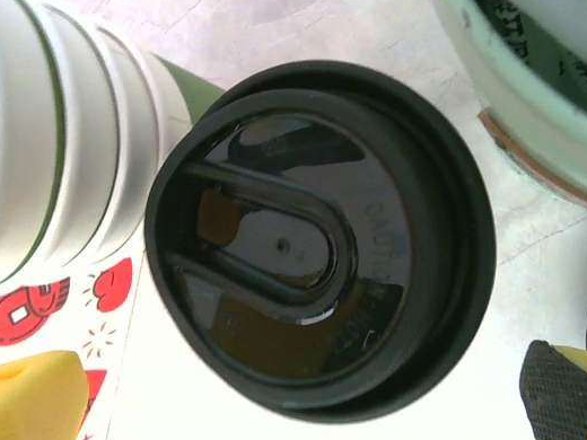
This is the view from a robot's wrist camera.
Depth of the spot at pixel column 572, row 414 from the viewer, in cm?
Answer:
Roughly 8.0 cm
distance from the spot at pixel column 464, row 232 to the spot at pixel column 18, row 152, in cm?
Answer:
Roughly 9.5 cm
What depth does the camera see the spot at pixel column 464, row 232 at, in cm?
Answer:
Roughly 9.2 cm
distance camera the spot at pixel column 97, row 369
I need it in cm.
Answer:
Roughly 28.9 cm
